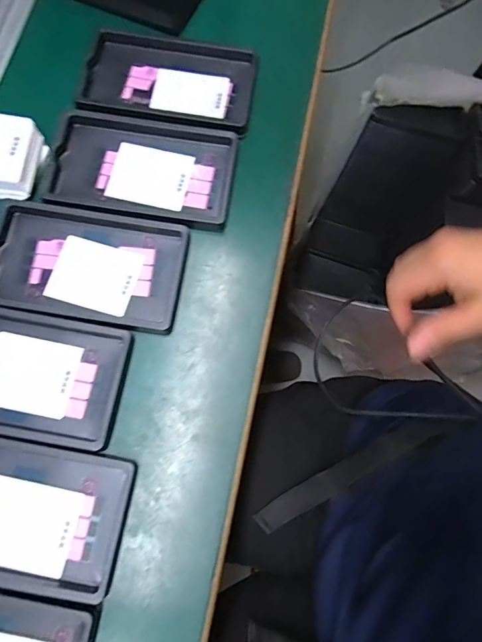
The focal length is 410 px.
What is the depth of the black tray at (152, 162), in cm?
37.0
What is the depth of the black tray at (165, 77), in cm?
39.4
